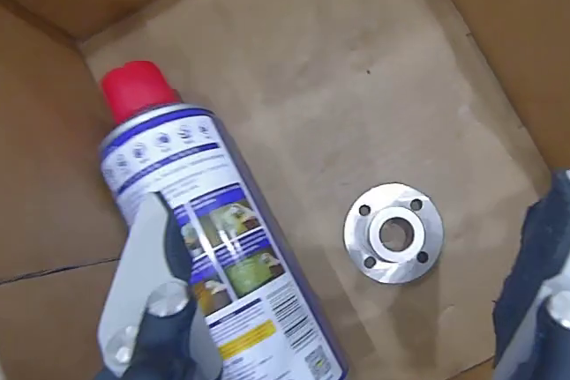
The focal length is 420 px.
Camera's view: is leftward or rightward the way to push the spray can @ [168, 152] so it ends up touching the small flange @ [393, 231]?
rightward

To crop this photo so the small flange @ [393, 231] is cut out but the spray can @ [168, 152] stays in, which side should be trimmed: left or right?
right

